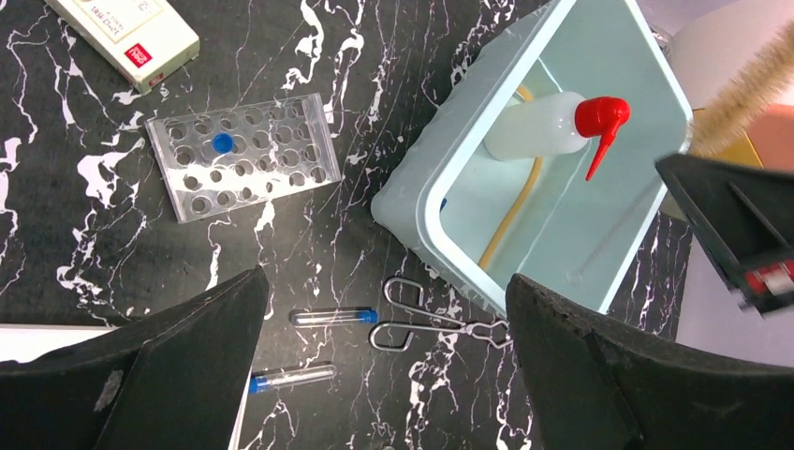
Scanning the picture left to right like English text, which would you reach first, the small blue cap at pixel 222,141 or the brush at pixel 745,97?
The small blue cap.

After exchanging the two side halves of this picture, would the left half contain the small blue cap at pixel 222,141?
No.

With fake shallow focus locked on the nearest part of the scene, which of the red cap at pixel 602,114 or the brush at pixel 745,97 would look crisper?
The brush.

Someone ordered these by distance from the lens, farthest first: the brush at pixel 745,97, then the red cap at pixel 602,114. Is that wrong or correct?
Wrong.

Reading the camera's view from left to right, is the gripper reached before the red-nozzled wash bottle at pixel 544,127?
Yes.

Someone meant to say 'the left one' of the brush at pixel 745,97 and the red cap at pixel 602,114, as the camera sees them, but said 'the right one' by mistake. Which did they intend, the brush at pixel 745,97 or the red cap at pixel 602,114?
The red cap.

